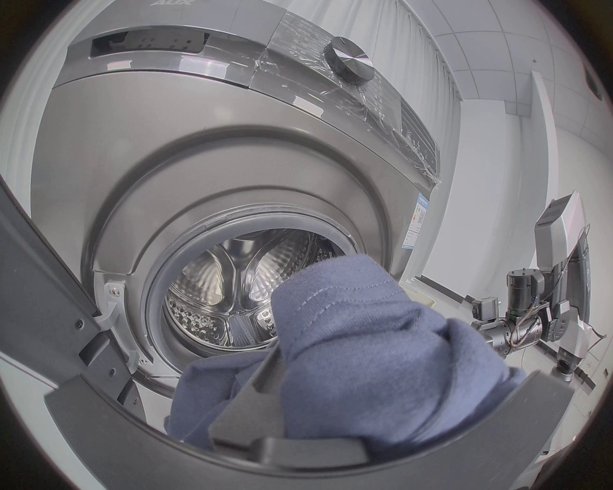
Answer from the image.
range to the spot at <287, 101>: 0.116 m
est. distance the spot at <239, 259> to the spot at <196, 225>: 0.347 m
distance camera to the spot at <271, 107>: 0.114 m
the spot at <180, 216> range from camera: 0.121 m
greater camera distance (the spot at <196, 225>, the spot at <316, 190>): the spot at <316, 190>
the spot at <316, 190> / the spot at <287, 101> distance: 0.094 m
